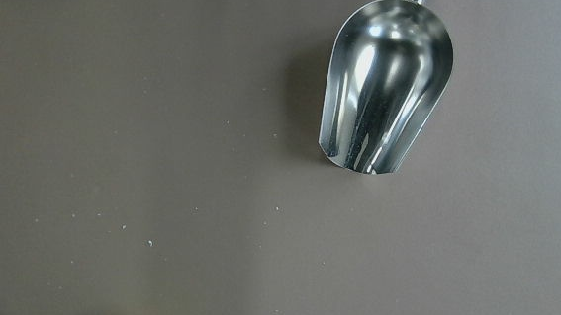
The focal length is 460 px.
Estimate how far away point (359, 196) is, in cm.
39.5
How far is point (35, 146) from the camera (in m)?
0.400
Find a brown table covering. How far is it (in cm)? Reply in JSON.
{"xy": [149, 131], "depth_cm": 40.0}
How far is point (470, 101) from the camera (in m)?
0.399
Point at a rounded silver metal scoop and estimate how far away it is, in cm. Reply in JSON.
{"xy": [386, 86], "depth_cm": 37.8}
